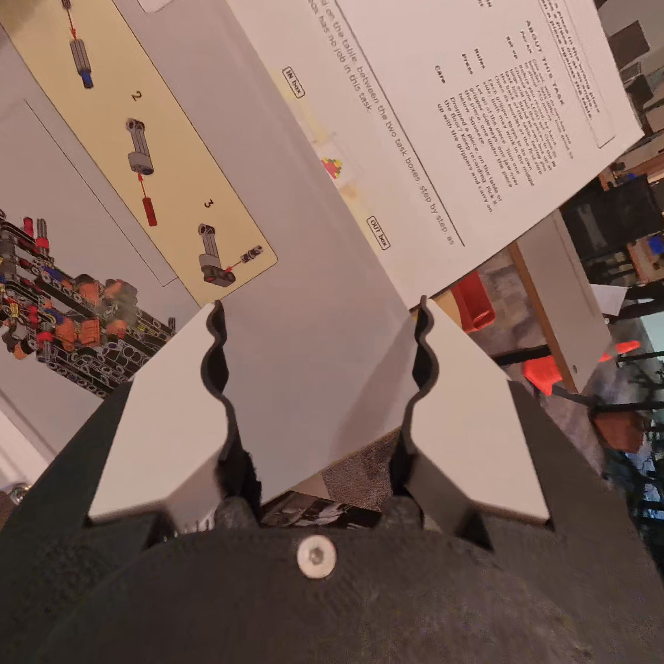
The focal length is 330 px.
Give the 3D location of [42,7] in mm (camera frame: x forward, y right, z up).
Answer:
(124, -113, 126)

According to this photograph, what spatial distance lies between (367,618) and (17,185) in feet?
0.63

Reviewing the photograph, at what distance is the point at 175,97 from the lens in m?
0.13

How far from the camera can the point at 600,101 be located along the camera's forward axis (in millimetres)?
202

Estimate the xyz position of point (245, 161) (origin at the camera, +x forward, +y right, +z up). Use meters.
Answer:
(0.138, -0.037, 0.072)

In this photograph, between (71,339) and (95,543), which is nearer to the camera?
(95,543)

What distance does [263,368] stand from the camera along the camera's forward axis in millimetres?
154

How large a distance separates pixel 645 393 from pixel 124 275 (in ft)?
21.25

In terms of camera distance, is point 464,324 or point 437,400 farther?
point 464,324

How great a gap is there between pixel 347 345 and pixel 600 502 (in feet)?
0.34

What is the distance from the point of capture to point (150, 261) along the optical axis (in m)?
0.14

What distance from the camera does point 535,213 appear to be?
6.84 inches

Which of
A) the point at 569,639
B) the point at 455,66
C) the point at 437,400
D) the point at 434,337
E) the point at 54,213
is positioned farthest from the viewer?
the point at 455,66

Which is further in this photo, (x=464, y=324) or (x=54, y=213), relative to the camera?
(x=464, y=324)

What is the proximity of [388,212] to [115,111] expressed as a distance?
122 millimetres

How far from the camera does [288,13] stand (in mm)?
136

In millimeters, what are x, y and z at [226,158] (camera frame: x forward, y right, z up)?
(137, -45, 73)

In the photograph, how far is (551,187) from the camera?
0.586ft

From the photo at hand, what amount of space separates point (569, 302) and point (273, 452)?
1596 mm

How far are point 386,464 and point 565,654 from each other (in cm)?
176.8

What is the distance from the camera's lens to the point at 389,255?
0.494ft

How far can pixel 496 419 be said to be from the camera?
0.259ft

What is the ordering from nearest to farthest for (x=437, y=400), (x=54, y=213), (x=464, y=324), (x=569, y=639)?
(x=569, y=639), (x=437, y=400), (x=54, y=213), (x=464, y=324)
